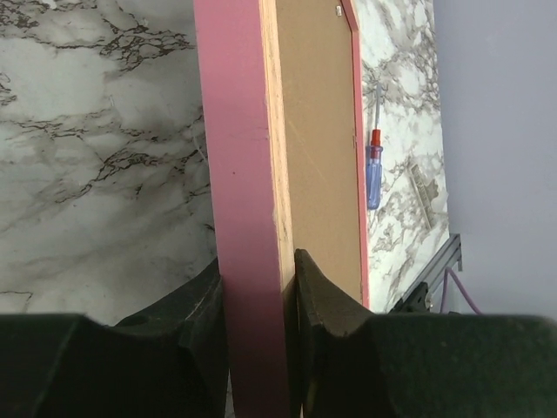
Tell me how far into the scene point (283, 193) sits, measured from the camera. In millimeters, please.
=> approximately 108 millimeters
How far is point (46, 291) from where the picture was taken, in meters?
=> approximately 0.188 meters
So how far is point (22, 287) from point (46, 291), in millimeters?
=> approximately 12 millimeters
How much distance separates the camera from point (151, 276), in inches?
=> approximately 9.2 inches
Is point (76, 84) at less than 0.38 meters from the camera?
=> yes
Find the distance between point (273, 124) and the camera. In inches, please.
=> approximately 4.0 inches
